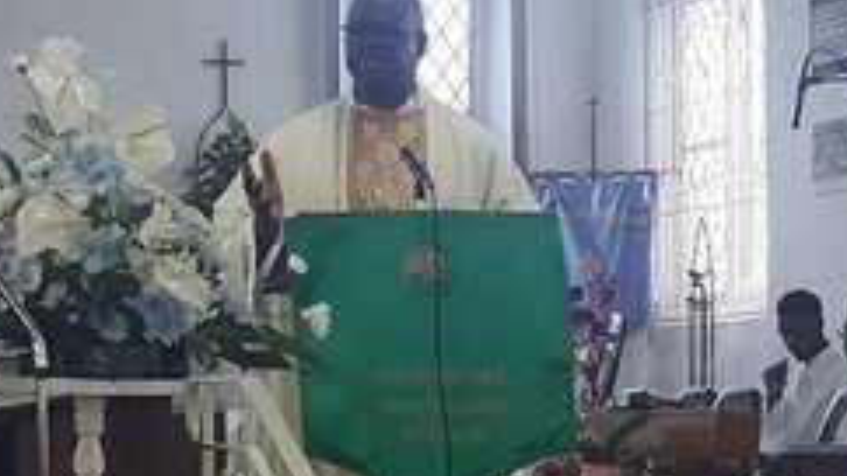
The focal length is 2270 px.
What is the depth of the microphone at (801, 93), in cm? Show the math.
Edge pixels: (814, 51), (795, 130)
Physical span across the view ~ 37.6 cm
Span in the image = sqrt((814 - 795)**2 + (130 - 51)**2) = 81 px
Distance = focal length * physical span / span in the image = 2270 * 37.6 / 81 = 1053.7 cm
